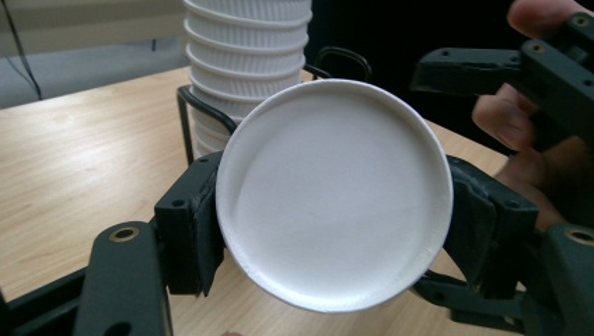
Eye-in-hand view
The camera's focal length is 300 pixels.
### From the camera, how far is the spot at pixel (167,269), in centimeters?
about 7.3 cm

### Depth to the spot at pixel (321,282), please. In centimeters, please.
about 8.2 cm

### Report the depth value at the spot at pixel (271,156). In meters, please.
about 0.087 m

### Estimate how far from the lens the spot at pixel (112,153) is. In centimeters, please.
about 33.8 cm

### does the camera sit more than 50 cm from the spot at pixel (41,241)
no

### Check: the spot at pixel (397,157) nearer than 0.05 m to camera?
no

